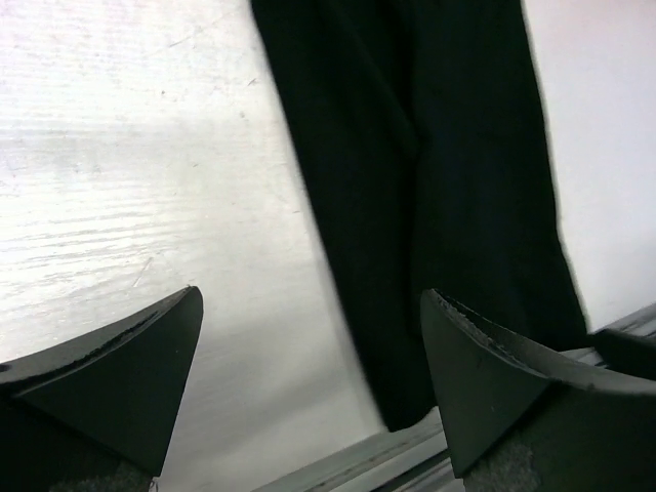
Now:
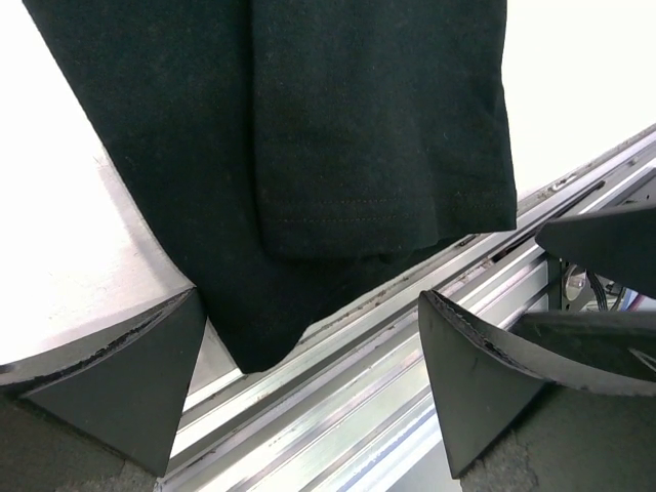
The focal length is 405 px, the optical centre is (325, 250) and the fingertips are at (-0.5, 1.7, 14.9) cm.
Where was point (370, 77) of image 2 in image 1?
[478, 226]
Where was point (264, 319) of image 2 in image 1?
[408, 378]
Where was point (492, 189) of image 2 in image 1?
[565, 312]
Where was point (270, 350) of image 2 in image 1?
[413, 408]
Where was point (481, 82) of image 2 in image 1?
[544, 238]
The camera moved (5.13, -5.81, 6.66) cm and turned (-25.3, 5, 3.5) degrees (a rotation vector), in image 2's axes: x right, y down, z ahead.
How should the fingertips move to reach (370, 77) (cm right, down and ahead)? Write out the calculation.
Match in image 1: (478, 226)
Lens distortion: small
With the camera's turn undone = (478, 226) rotated by (25.3, -5, -3.5) degrees = (449, 22)
Disparity in x = 449 - 370 = 79 px
Pixels from centre = 449 - 325 = 124 px
Depth = (focal length * move right - pixels from centre * move ahead) / disparity = (405 * 5.13 - 124 * 6.66) / 79 = (2077.65 - 825.84) / 79 = 1251.81 / 79 = 15.8 cm
Right of the camera = (x - centre x) * depth / focal length = (370 - 325) * 15.8 / 405 = 1.8 cm
Down from the camera = (y - centre y) * depth / focal length = (77 - 250) * 15.8 / 405 = -6.7 cm
From the fingertips = (right, down, depth) - fingertips = (1.8, -6.7, 15.8) - (-0.5, 1.7, 14.9) = (2.3, -8.4, 0.9) cm
Would closing now pinch that exact spot? no
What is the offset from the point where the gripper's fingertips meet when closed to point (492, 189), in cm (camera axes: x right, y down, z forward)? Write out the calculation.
Match in image 1: (565, 312)
Lens distortion: small
With the camera's turn undone = (565, 312) rotated by (25.3, -5, -3.5) degrees = (525, 117)
Disparity in y = 117 - 189 = -72 px
Pixels from centre = 117 - 250 = -133 px
Depth = (focal length * move down - pixels from centre * move ahead) / disparity = (405 * (-5.81) - (-133) * 6.66) / (-72) = (-2353.05 - (-885.78)) / (-72) = -1467.27 / (-72) = 20.4 cm
Right of the camera = (x - centre x) * depth / focal length = (492 - 325) * 20.4 / 405 = 8.4 cm
Down from the camera = (y - centre y) * depth / focal length = (189 - 250) * 20.4 / 405 = -3.1 cm
From the fingertips = (right, down, depth) - fingertips = (8.4, -3.1, 20.4) - (-0.5, 1.7, 14.9) = (8.9, -4.8, 5.5) cm
Would closing now pinch that exact spot? no
